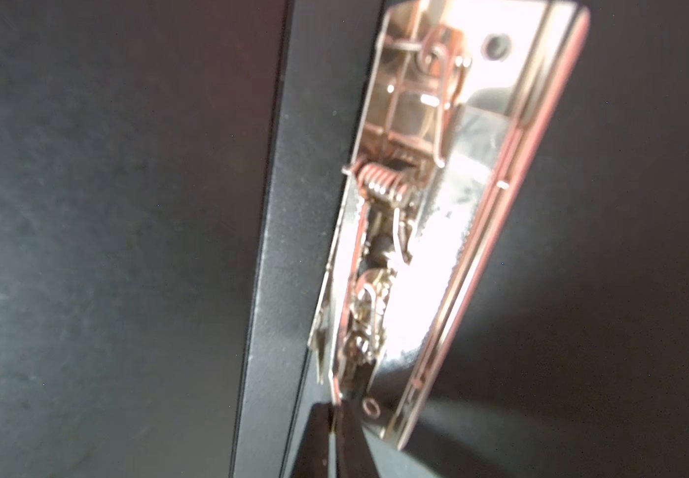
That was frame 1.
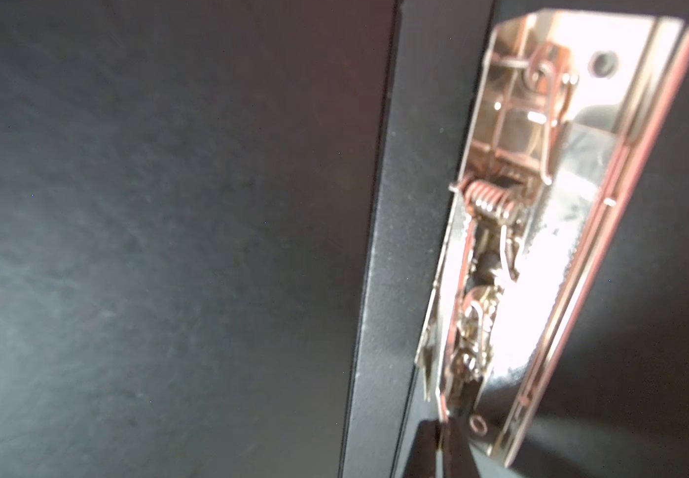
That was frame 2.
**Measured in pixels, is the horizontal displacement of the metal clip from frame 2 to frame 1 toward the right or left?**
left

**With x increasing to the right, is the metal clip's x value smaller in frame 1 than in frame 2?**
yes

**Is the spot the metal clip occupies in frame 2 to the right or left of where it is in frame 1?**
right

